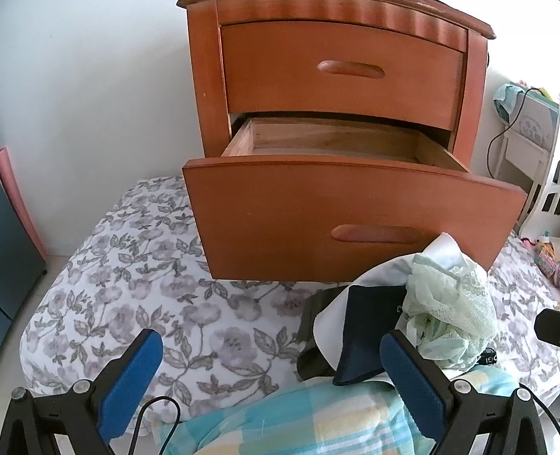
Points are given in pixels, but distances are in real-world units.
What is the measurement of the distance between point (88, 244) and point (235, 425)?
0.624 m

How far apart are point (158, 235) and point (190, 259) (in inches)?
5.38

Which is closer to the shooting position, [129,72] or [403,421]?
[403,421]

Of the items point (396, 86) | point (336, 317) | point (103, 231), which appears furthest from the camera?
point (103, 231)

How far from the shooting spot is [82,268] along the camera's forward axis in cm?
48.7

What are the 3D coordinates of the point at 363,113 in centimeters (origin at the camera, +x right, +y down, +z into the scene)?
(13.0, -18.2, 36.2)

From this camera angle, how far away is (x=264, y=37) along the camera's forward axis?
30.1 centimetres

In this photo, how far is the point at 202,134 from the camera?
1.275 feet

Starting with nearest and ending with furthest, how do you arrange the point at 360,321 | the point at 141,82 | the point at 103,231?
1. the point at 360,321
2. the point at 103,231
3. the point at 141,82

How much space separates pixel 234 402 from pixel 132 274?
34.3cm

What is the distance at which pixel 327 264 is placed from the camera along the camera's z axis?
0.916 feet

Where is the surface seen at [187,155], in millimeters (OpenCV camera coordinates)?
(-311, -252, 823)

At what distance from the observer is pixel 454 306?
0.176 meters

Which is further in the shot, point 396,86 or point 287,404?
point 396,86

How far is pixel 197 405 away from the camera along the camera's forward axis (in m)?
0.273

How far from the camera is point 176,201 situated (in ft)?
2.283

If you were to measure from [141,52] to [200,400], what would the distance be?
3.026 ft

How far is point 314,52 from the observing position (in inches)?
12.29

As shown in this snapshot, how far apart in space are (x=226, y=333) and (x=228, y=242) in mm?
180

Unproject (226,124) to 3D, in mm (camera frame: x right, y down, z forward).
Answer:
(-83, -165, 380)

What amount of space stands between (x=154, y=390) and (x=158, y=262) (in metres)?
0.278

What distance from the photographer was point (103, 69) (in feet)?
1.993

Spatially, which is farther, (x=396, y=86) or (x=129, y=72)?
(x=129, y=72)
